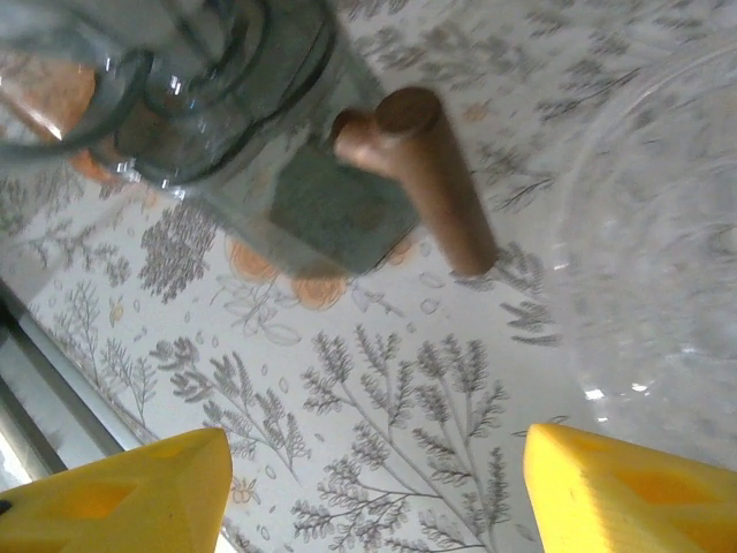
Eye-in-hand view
**Question:** How far do I need to slide sideways to line up with the dripper @ (312, 196)?
**Answer:** left: 2 cm

**Question:** Need the vertical delta between the gripper's pointing axis and the dripper @ (312, 196) in end-effector coordinates.
**Answer:** up: 3 cm

**Question:** what is distance of the dripper @ (312, 196) to the camera
**Answer:** 16 cm

